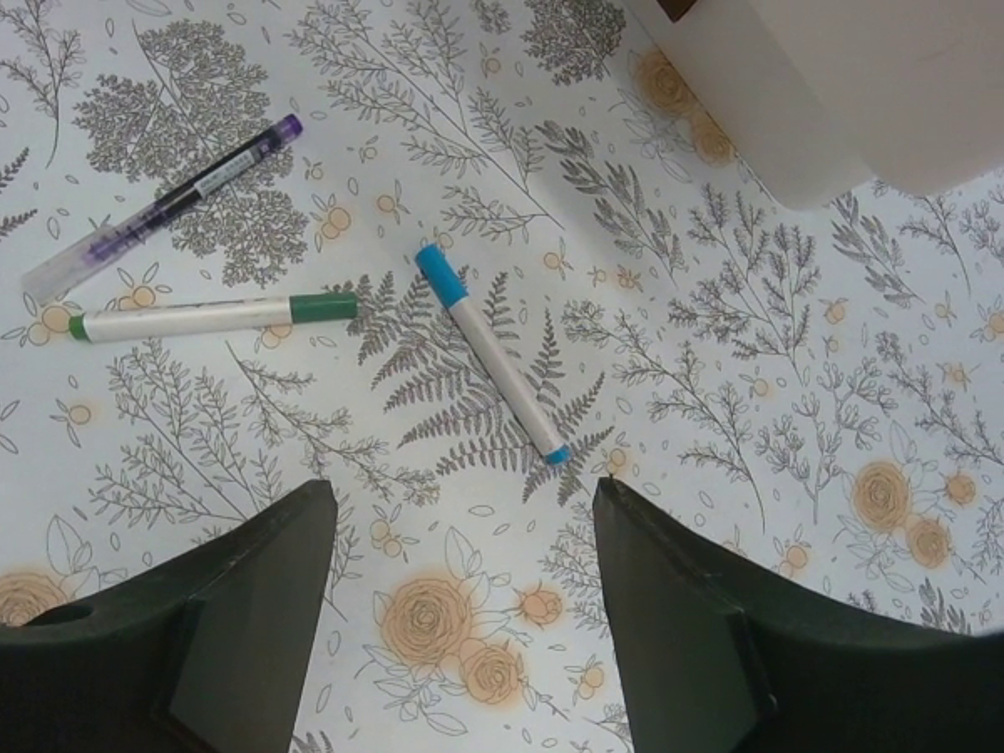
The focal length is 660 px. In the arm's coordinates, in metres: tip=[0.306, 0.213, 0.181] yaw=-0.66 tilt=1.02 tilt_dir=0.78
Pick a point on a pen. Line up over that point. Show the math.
Pen: pixel (511, 384)
Spot straight below the gripper: (391, 494)
Error right in the image ≈ 0.056 m
Error up in the image ≈ 0.054 m
Image right, in the arm's axes = (cos(yaw), sin(yaw)) = (cos(-0.66), sin(-0.66)) = (0.790, -0.613)
Image up, in the arm's axes = (-sin(yaw), cos(yaw)) = (0.613, 0.790)
Move = error right * image right + error up * image up = 0.056 * (0.790, -0.613) + 0.054 * (0.613, 0.790) = (0.077, 0.008) m
New position = tip + move = (0.306, 0.213) + (0.077, 0.008) = (0.383, 0.221) m
Length of the move = sqrt(0.077^2 + 0.008^2) = 0.077 m
Already lined up (within 0.02 m)? 0.077 >= 0.02, so no
